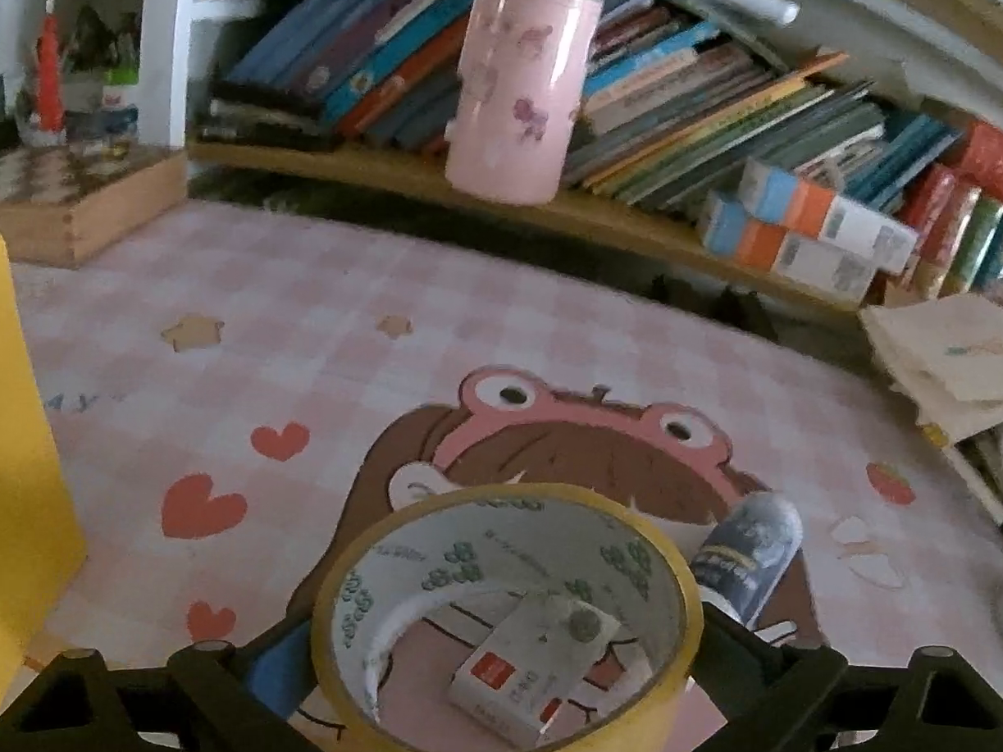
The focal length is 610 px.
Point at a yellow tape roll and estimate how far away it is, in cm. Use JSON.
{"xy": [508, 620], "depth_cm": 18.3}
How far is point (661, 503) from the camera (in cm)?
26.5
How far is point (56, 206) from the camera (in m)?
0.287
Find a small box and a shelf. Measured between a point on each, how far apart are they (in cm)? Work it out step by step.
Small box: pixel (533, 669), depth ≈ 17.3 cm
Shelf: pixel (398, 172), depth ≈ 43.1 cm
Difference in the image plane ≈ 30.0 cm
Depth difference = 43.1 - 17.3 = 25.8 cm
Total distance = sqrt(difference in the image plane^2 + depth difference^2) = sqrt(30.0^2 + 25.8^2) = 39.6 cm
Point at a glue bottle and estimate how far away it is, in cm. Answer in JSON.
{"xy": [750, 554], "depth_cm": 20.4}
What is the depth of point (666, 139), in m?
0.423
